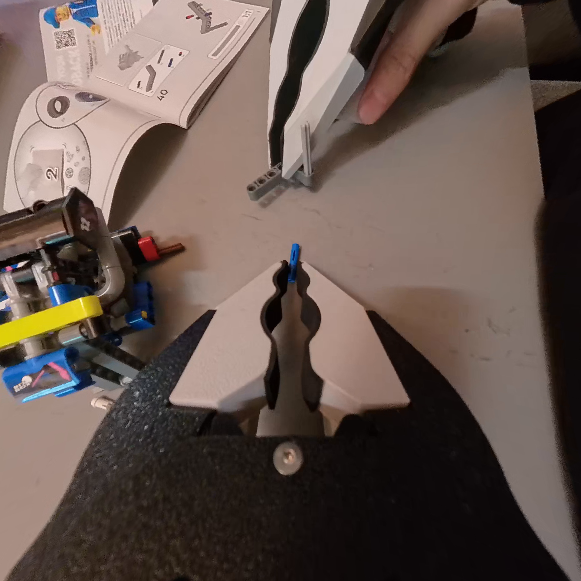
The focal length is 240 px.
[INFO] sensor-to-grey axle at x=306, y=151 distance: 13.4 cm
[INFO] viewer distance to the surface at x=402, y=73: 12.8 cm
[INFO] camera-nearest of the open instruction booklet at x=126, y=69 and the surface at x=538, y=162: the surface at x=538, y=162
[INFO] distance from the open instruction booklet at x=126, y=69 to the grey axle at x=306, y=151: 19.3 cm
